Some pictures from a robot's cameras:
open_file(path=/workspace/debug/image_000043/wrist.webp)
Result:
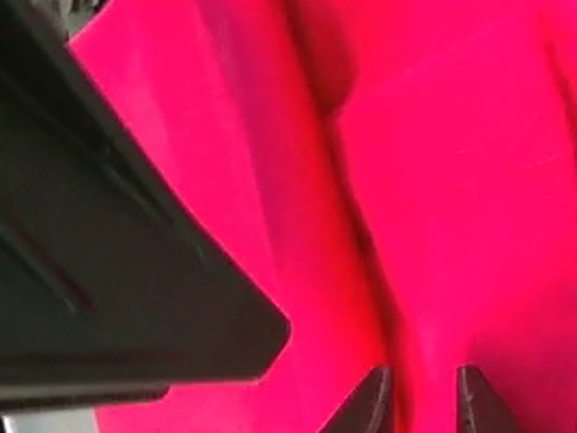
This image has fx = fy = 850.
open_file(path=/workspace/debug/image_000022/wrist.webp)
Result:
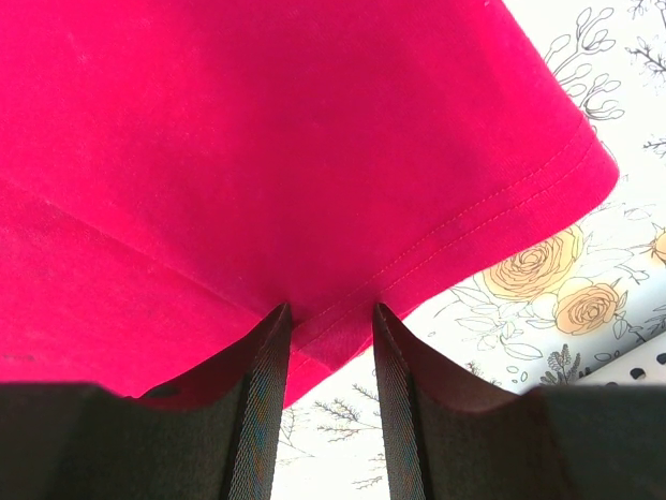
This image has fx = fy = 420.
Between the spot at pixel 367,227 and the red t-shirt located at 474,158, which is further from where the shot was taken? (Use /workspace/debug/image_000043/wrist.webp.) The spot at pixel 367,227 is deeper.
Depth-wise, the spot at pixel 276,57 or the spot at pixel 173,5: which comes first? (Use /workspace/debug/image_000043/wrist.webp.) Looks like the spot at pixel 276,57.
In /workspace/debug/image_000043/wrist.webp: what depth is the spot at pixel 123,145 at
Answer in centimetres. Estimated at 13.4 cm.
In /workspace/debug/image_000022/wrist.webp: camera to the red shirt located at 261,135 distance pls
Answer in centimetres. 11.8 cm, roughly.
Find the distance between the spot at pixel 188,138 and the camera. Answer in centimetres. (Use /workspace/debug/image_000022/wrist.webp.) About 11.7 cm from the camera.
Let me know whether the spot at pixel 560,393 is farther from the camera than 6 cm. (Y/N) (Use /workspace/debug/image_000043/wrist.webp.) Y
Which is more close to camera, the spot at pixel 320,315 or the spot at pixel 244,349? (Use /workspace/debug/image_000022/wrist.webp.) The spot at pixel 244,349.
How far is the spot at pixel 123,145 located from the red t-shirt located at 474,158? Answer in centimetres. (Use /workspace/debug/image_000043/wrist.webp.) Estimated: 6.4 cm.
